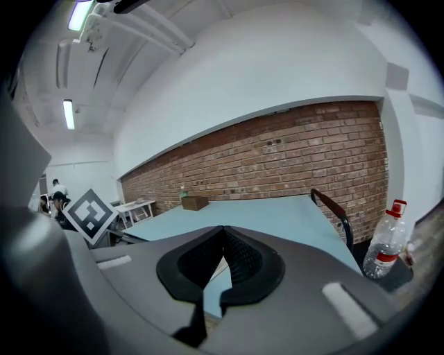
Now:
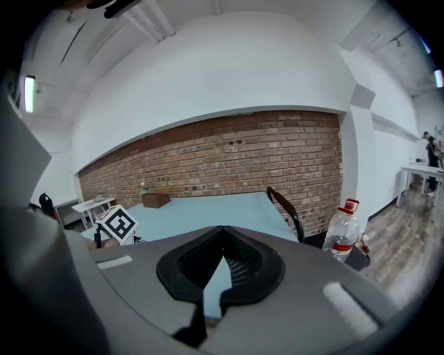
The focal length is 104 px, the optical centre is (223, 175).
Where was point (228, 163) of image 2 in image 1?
[267, 164]
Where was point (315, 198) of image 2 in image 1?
[361, 201]
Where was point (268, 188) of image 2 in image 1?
[312, 190]
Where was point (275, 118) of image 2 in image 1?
[313, 112]
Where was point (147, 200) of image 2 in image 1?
[186, 203]
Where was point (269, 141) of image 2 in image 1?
[310, 138]
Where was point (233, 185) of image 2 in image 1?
[273, 188]
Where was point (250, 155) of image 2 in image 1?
[290, 155]
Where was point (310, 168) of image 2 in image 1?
[355, 166]
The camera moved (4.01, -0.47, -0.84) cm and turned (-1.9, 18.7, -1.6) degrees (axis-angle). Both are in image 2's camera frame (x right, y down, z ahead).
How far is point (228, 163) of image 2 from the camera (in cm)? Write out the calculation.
Same point in image 1: (267, 164)
Lens distortion: small
Without the rotation = (267, 164) rotated by (1.9, -18.7, 1.6) degrees = (231, 162)
Parallax in x = 231 - 228 = 3 px, too small to triangulate
Depth ≈ 85.1 cm
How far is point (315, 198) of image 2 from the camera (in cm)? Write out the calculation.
Same point in image 1: (361, 201)
Lens distortion: too large to triangulate
Depth ≈ 77.8 cm
